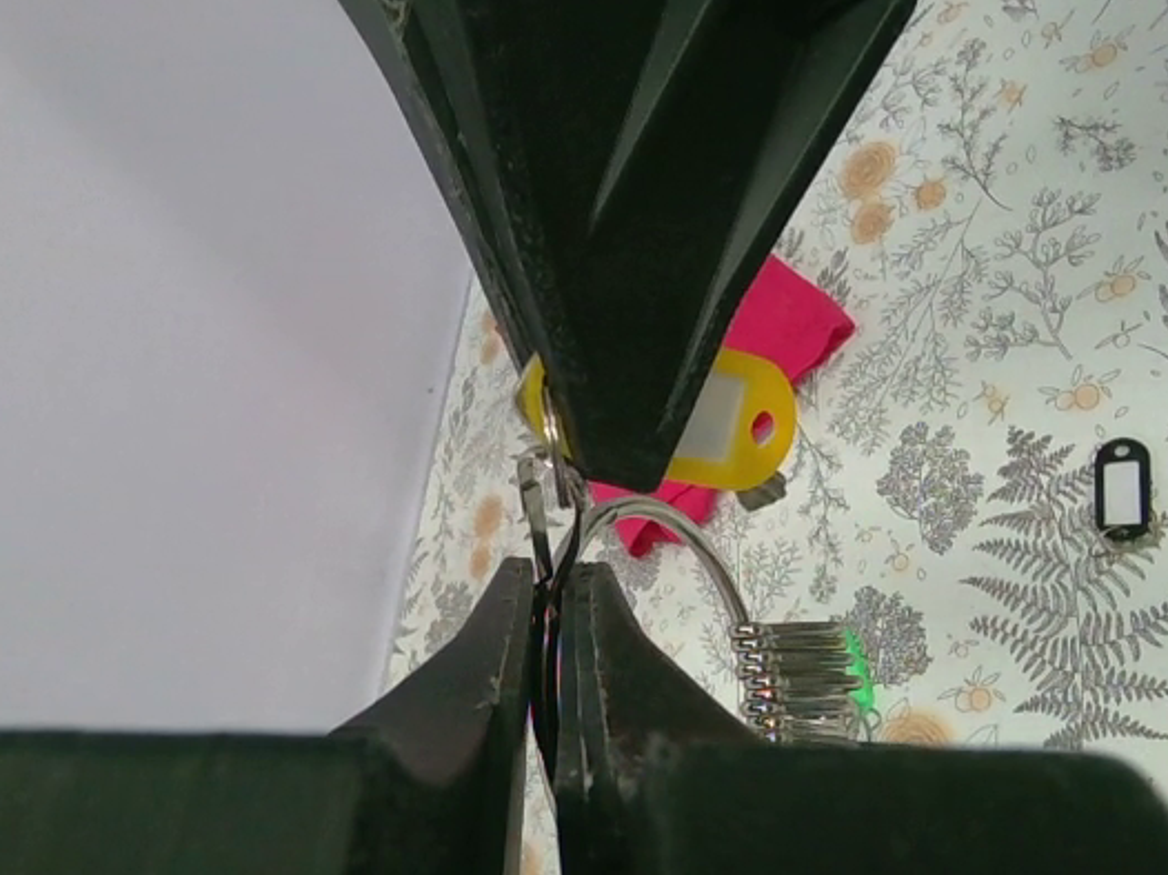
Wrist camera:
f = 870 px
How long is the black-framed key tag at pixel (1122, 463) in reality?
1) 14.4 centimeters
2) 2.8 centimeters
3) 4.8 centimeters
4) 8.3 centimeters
3)

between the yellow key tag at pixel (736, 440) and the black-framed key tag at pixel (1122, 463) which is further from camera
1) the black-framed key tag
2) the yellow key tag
1)

